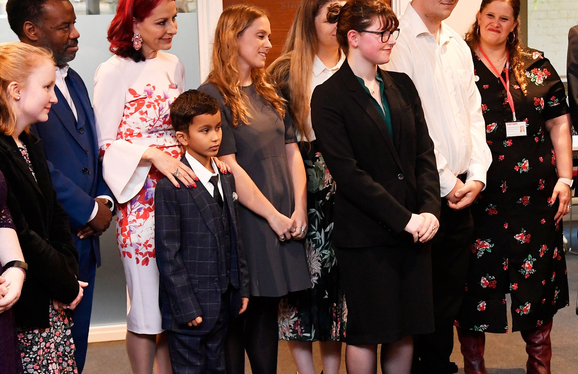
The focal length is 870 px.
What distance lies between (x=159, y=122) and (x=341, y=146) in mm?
722

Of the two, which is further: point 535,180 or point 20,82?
point 535,180

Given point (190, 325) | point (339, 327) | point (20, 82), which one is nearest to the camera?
point (20, 82)

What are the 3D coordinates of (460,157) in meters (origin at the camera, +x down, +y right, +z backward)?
(-0.12, 0.68, -3.45)

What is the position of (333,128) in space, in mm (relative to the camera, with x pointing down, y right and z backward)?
(-204, 156, -3077)

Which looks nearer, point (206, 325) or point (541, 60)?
point (206, 325)

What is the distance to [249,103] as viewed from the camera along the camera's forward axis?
11.3 ft

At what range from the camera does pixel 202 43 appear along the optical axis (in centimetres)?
526

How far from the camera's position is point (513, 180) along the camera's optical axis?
374 centimetres

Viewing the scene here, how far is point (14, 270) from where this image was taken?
226cm

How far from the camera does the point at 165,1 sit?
338 centimetres

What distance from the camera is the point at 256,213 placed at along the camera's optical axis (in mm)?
3404

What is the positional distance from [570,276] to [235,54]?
388cm

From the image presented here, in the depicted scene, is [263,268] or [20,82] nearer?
[20,82]

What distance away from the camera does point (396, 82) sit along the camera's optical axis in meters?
3.25

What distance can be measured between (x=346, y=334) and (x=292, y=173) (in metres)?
0.76

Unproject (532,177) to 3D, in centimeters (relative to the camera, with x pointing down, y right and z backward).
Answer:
(-4, 106, -376)

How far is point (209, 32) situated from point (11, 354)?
3.30m

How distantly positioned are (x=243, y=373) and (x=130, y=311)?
52 centimetres

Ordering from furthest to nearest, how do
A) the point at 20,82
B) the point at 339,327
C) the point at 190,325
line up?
the point at 339,327, the point at 190,325, the point at 20,82

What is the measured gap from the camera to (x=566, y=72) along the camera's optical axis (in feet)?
14.0

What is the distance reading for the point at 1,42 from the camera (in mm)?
5278

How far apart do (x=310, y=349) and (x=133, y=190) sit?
3.66 feet
